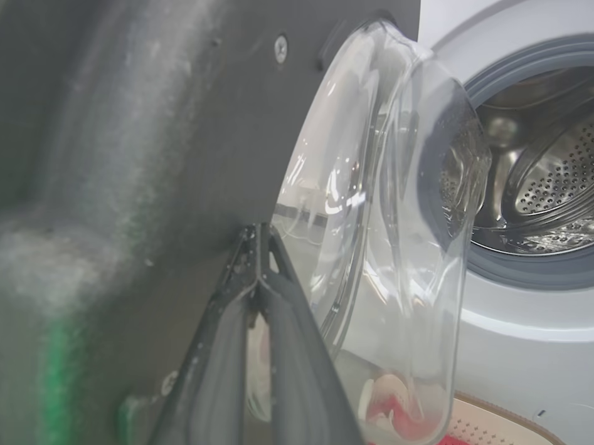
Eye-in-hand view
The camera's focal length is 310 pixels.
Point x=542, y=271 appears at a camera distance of 0.493 metres.
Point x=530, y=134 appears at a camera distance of 0.746 metres.
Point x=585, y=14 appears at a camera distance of 0.349 metres.
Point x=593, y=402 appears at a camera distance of 0.527 metres.
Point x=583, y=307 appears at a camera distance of 0.489 metres.
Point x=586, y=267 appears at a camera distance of 0.472 metres.
